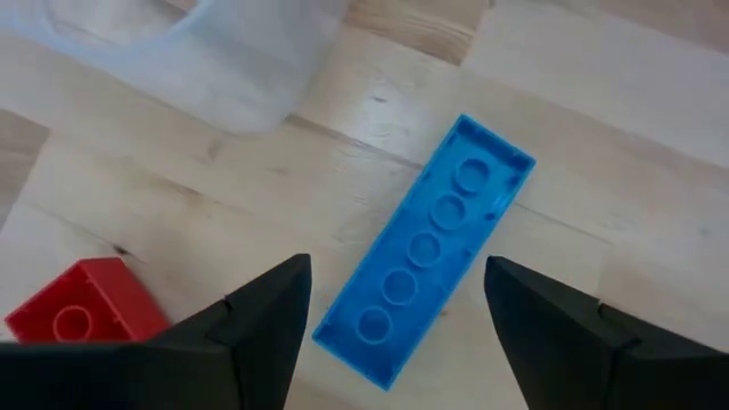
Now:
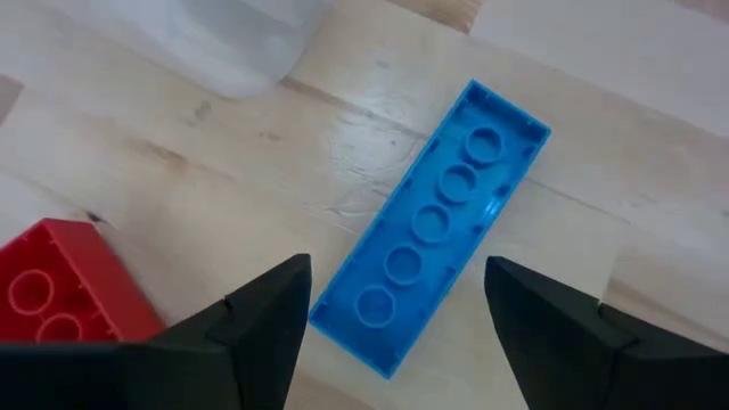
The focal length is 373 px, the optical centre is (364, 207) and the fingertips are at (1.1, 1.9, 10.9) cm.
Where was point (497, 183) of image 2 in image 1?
[485, 210]
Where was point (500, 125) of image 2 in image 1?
[488, 157]
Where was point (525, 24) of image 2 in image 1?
[514, 56]
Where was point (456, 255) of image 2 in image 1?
[447, 277]
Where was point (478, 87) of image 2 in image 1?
[468, 121]
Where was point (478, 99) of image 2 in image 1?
[468, 133]
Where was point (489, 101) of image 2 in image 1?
[477, 135]
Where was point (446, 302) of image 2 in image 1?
[441, 317]
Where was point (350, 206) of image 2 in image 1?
[351, 234]
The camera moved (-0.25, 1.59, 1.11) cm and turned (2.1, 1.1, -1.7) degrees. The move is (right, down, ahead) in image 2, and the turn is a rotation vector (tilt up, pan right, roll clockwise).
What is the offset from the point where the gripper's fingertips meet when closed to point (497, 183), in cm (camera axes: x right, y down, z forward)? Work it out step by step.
Match in image 1: (485, 210)
Lens distortion: small
Without the rotation = (485, 210) rotated by (-2.1, -1.1, 1.7) degrees = (477, 227)
Parallax in y = 227 - 183 = 44 px
Pixels from centre = 227 - 207 = 20 px
Depth = (focal length × move down - pixels from centre × move ahead) / parallax = (373 × 1.59 - 20 × 1.11) / 44 = (593.07 - 22.2) / 44 = 570.87 / 44 = 13.0 cm
Right of the camera = (x - centre x) × depth / focal length = (497 - 364) × 13.0 / 373 = 4.6 cm
Down from the camera = (y - centre y) × depth / focal length = (183 - 207) × 13.0 / 373 = -0.8 cm
Offset = (right, down, depth) - fingertips = (4.6, -0.8, 13.0) - (1.1, 1.9, 10.9) = (3.5, -2.7, 2.1) cm
Between the fingers? no
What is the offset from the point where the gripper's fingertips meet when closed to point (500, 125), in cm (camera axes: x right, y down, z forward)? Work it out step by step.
Match in image 1: (488, 157)
Lens distortion: small
Without the rotation = (488, 157) rotated by (-2.1, -1.1, 1.7) degrees = (481, 175)
Parallax in y = 175 - 125 = 50 px
Pixels from centre = 175 - 207 = -32 px
Depth = (focal length × move down - pixels from centre × move ahead) / parallax = (373 × 1.59 - (-32) × 1.11) / 50 = (593.07 - (-35.52)) / 50 = 628.59 / 50 = 12.6 cm
Right of the camera = (x - centre x) × depth / focal length = (500 - 364) × 12.6 / 373 = 4.6 cm
Down from the camera = (y - centre y) × depth / focal length = (125 - 207) × 12.6 / 373 = -2.8 cm
Offset = (right, down, depth) - fingertips = (4.6, -2.8, 12.6) - (1.1, 1.9, 10.9) = (3.5, -4.7, 1.7) cm
Between the fingers? no
